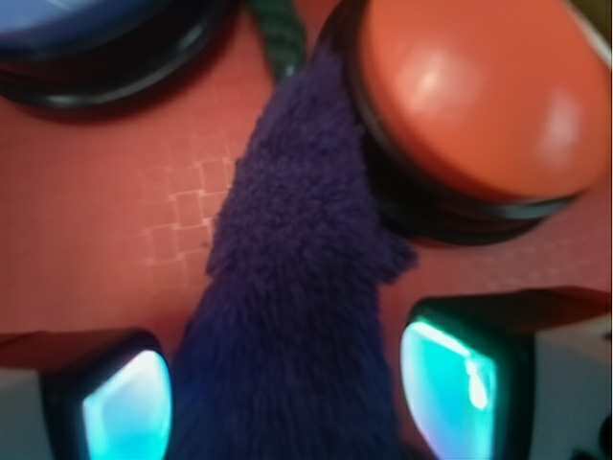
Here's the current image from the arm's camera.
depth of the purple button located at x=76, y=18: 0.061 meters.
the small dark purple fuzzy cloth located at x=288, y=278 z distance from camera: 0.070 meters.
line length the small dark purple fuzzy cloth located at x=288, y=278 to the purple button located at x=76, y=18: 0.072 meters.
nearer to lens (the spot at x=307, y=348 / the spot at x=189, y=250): The spot at x=307, y=348.
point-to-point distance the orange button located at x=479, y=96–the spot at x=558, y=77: 0.023 meters.
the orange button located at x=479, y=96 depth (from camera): 0.062 meters.
